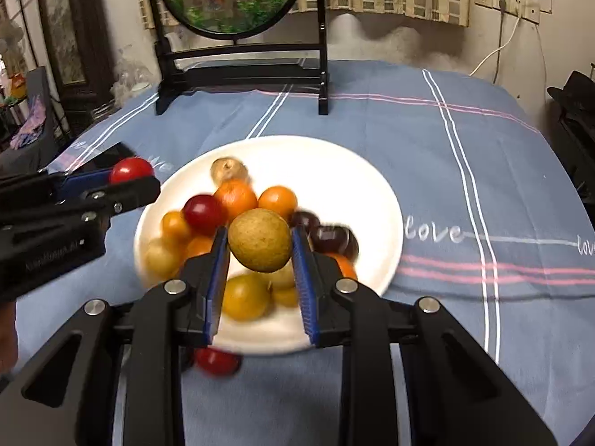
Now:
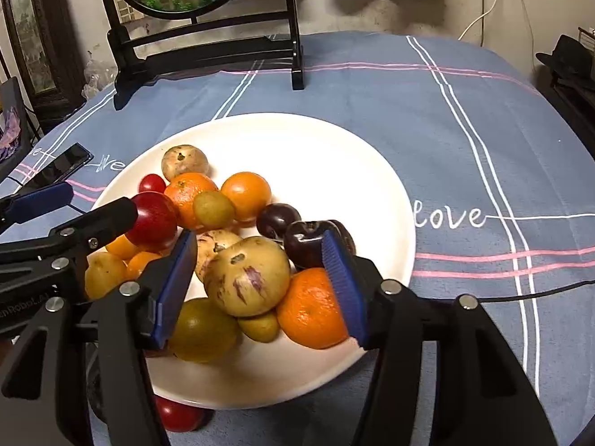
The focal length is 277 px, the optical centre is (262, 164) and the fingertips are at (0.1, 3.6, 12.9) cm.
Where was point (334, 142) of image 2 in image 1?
[349, 164]
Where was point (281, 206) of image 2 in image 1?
[306, 213]
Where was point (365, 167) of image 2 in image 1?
[371, 187]
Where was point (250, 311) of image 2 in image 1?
[284, 281]
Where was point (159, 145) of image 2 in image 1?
[206, 155]
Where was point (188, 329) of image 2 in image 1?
[235, 296]
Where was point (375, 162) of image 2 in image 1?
[379, 184]
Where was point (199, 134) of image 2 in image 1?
[240, 150]
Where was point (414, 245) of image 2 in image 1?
[400, 252]
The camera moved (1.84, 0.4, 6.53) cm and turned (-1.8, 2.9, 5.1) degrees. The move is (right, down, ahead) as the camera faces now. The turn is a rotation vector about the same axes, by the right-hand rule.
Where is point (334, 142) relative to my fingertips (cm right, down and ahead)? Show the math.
In image 1: (349, 164)
Lens distortion: small
Without the rotation = (349, 164) rotated by (1.8, -2.9, -5.1) degrees = (333, 148)
Disparity in y = 148 − 142 = 6 px, too small to triangulate
Depth by eye ≈ 23.6 cm
Right of the camera ≈ 6.3 cm
Down from the camera ≈ -1.9 cm
From the fingertips = (right, down, depth) − fingertips = (6.3, -1.9, 23.6) − (0.1, 3.6, 12.9) = (6.2, -5.5, 10.7) cm
Between the fingers? no
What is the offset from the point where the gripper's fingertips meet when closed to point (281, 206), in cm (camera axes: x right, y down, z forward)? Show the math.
In image 1: (306, 213)
Lens distortion: too large to triangulate
Depth by eye ≈ 18.7 cm
Right of the camera = (x − centre x) × depth ÷ focal length = (281 − 262) × 18.7 ÷ 277 = 1.3 cm
Down from the camera = (y − centre y) × depth ÷ focal length = (206 − 164) × 18.7 ÷ 277 = 2.8 cm
From the fingertips = (right, down, depth) − fingertips = (1.3, 2.8, 18.7) − (0.1, 3.6, 12.9) = (1.2, -0.8, 5.8) cm
Between the fingers? no
